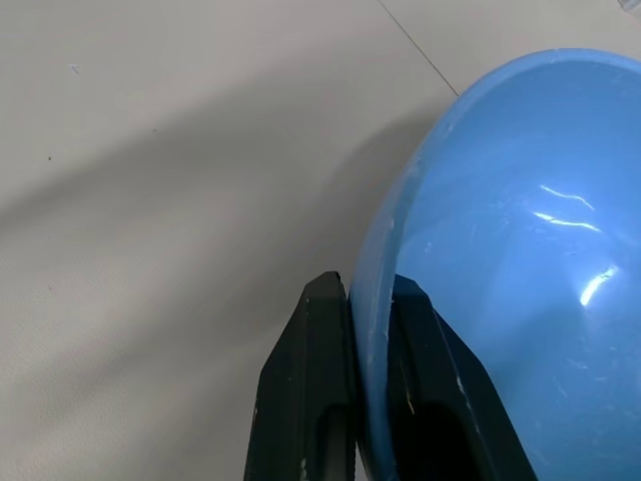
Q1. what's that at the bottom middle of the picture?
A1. black gripper fingers

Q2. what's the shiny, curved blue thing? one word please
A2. bowl

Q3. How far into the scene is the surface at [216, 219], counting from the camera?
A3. 126 mm

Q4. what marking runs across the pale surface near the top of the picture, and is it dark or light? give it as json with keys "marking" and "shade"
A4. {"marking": "thin line", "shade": "dark"}

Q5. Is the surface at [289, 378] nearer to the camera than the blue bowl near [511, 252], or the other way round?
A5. The surface at [289, 378]

